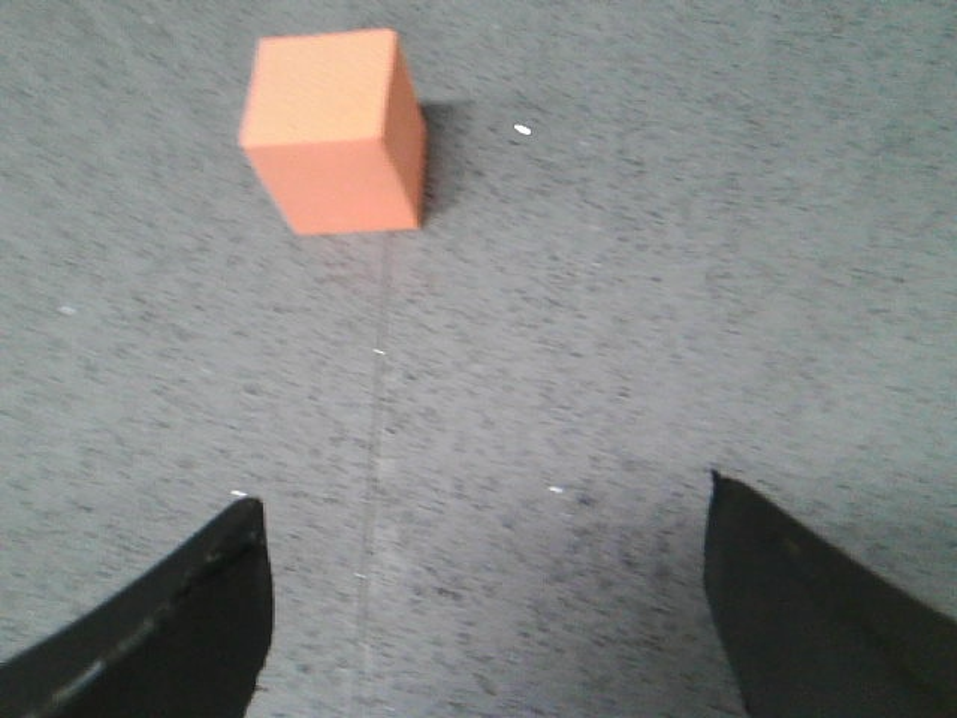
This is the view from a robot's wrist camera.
Only counting the approach direction, the orange cube is forward of the fingertip plane by 21.1cm.
Getting the TCP in line with the orange cube takes 6.1cm left and 4.8cm up.
